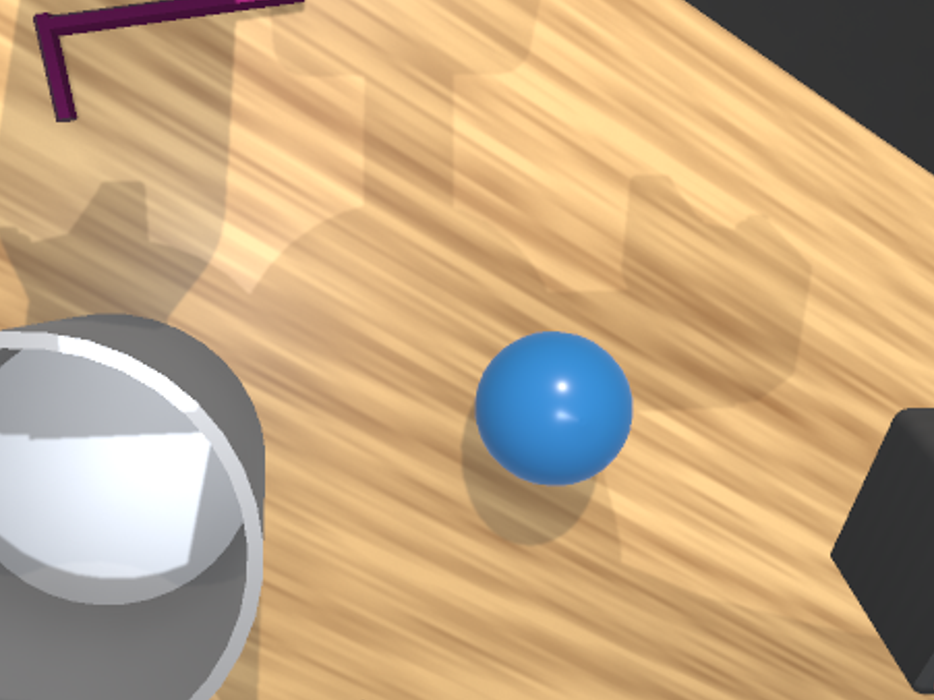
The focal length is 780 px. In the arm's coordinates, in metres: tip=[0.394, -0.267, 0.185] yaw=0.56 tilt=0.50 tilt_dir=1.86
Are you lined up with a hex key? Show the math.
Hex key: at (141, 15)
Where the gripper would land: (313, 358)
Error right in the image ≈ -0.045 m
Error up in the image ≈ 0.092 m
Image right, in the arm's axes = (cos(yaw), sin(yaw)) = (cos(0.56), sin(0.56)) = (0.847, 0.531)
Image up, in the arm's axes = (-sin(yaw), cos(yaw)) = (-0.531, 0.847)
Move = error right × image right + error up × image up = -0.045 × (0.847, 0.531) + 0.092 × (-0.531, 0.847) = (-0.087, 0.054) m
New position = tip + move = (0.394, -0.267) + (-0.087, 0.054) = (0.307, -0.213) m
Length of the move = √((-0.087)² + 0.054²) = 0.102 m
Lined up (within 0.02 m)? 0.102 ≥ 0.02, so no
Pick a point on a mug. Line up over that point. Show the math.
Mug: at (42, 533)
Where the gripper would land: (313, 358)
Error right in the image ≈ -0.076 m
Error up in the image ≈ -0.048 m
Image right, in the arm's axes = (cos(yaw), sin(yaw)) = (cos(0.56), sin(0.56)) = (0.847, 0.531)
Image up, in the arm's axes = (-sin(yaw), cos(yaw)) = (-0.531, 0.847)
Move = error right × image right + error up × image up = -0.076 × (0.847, 0.531) + (-0.048) × (-0.531, 0.847) = (-0.039, -0.081) m
New position = tip + move = (0.394, -0.267) + (-0.039, -0.081) = (0.355, -0.348) m
Length of the move = √((-0.039)² + (-0.081)²) = 0.090 m
Already lined up (within 0.02 m)? 0.090 ≥ 0.02, so no
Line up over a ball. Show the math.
Ball: at (553, 409)
Where the gripper would land: (313, 358)
Error right in the image ≈ 0.058 m
Error up in the image ≈ -0.009 m
Image right, in the arm's axes = (cos(yaw), sin(yaw)) = (cos(0.56), sin(0.56)) = (0.847, 0.531)
Image up, in the arm's axes = (-sin(yaw), cos(yaw)) = (-0.531, 0.847)
Move = error right × image right + error up × image up = 0.058 × (0.847, 0.531) + (-0.009) × (-0.531, 0.847) = (0.054, 0.023) m
New position = tip + move = (0.394, -0.267) + (0.054, 0.023) = (0.448, -0.244) m
Length of the move = √(0.054² + 0.023²) = 0.059 m
Already lined up (within 0.02 m)? 0.059 ≥ 0.02, so no
